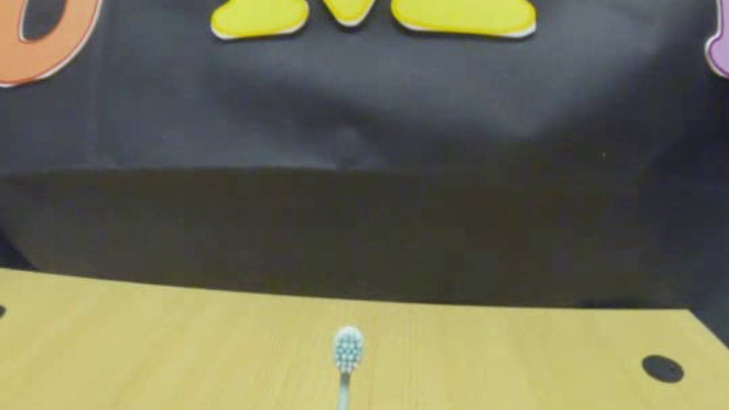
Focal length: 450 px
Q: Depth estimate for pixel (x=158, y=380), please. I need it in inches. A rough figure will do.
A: 13 inches
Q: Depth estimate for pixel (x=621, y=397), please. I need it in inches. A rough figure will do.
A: 13 inches
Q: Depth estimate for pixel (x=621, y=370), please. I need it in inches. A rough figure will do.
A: 15 inches
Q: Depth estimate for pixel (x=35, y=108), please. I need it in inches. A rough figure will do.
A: 20 inches
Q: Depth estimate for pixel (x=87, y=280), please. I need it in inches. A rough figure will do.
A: 22 inches
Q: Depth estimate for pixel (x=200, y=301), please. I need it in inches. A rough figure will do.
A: 20 inches
